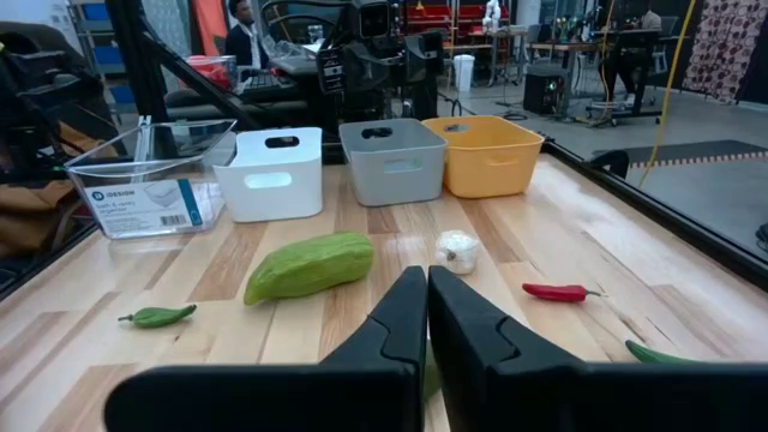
> From the camera's view, to catch the dark green pepper located at <153, 317> before it topples sideways into the garlic bulb located at <457, 245>, put the support on its left or right side?
(1) left
(2) right
(2)
> If the picture were gradually cropped from its right side, which of the garlic bulb located at <457, 245> or the dark green pepper located at <153, 317> would survive longer?
(1) the dark green pepper
(2) the garlic bulb
(1)
> If an object at the centre and the red chili located at <569, 293> were listed from right to left, would the red chili located at <569, 293> be listed after or before the centre object?
(1) before
(2) after
(1)
> Suppose a grasp at the current spot misses the red chili located at <569, 293>. Seen from the camera, which side of the red chili located at <569, 293> did the empty grasp land on, left or right?
(1) right
(2) left
(2)
